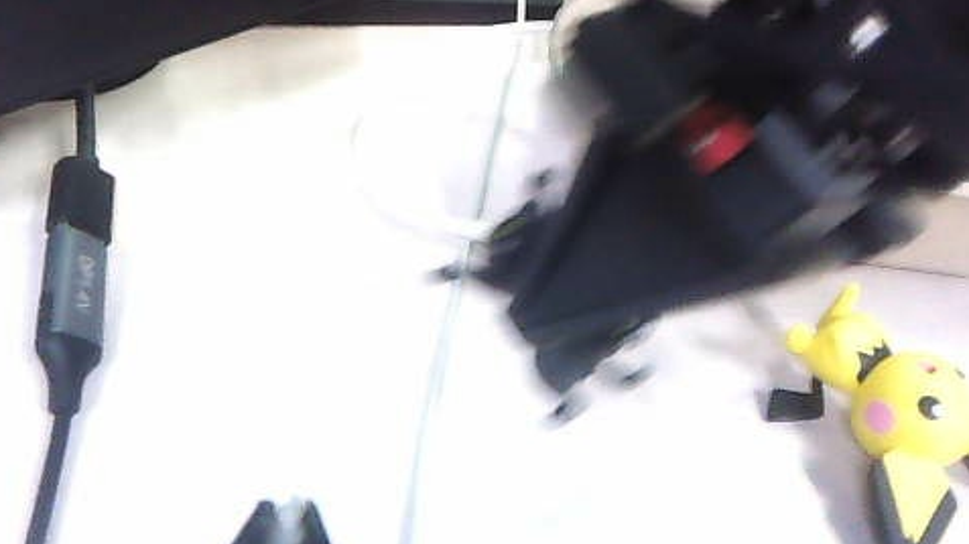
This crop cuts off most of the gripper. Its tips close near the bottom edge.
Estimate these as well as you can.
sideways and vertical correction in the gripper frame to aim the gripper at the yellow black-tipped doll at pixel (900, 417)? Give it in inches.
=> 5.5 inches right, 3.6 inches down
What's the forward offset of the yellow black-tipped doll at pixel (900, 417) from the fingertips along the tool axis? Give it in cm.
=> 11.0 centimeters
